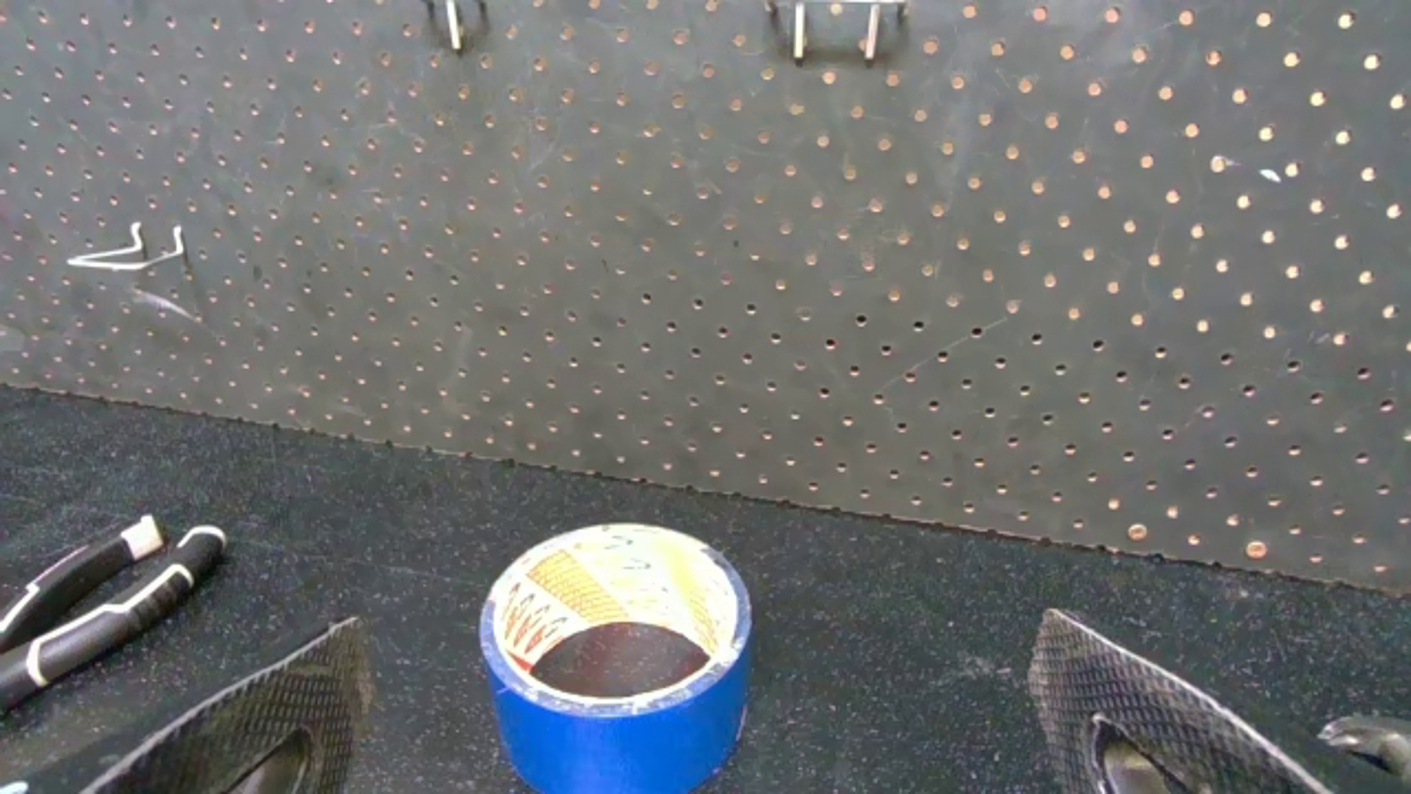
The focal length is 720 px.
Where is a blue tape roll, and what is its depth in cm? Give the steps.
Position in the image: (649, 742)
Endpoints: (486, 659), (748, 659)
Size in the image = 748 - 486 = 262 px
Real size: about 8.4 cm
Distance = focal length * real size / size in the image = 720 * 8.4 / 262 = 23.1 cm
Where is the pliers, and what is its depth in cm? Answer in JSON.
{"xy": [47, 649], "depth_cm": 27.1}
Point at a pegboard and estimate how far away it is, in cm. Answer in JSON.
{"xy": [973, 283], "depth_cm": 31.4}
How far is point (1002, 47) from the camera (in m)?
0.276
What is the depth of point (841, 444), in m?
0.359
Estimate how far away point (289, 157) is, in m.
0.365
